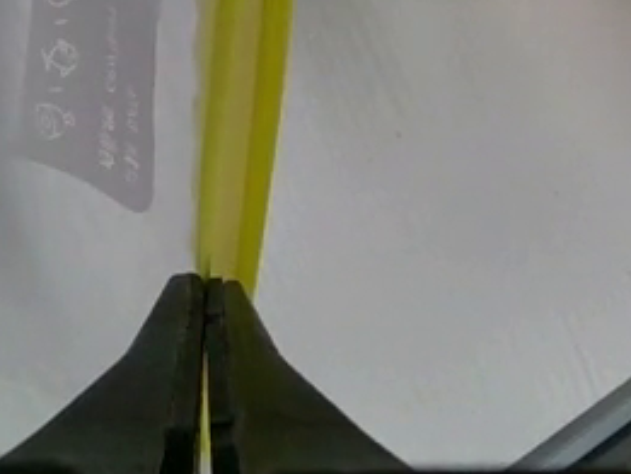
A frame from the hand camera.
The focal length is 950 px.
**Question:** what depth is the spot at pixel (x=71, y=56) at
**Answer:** 22.5 cm

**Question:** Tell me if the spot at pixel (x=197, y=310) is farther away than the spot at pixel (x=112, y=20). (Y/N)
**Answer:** N

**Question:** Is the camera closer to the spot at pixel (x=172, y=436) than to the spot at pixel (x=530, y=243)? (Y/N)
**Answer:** Y

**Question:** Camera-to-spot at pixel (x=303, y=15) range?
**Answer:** 24.9 cm

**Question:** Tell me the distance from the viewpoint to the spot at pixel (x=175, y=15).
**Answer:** 23.4 cm

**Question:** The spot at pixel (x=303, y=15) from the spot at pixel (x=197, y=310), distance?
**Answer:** 14.1 cm

